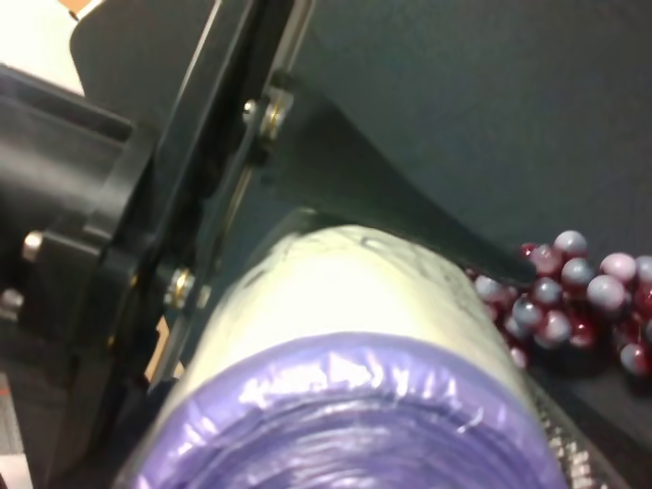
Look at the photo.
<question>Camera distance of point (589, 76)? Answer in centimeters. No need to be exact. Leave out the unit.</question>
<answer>43</answer>
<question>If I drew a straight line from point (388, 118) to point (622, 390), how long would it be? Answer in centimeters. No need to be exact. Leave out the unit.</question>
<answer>25</answer>
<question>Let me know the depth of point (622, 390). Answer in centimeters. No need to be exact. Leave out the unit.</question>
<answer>37</answer>
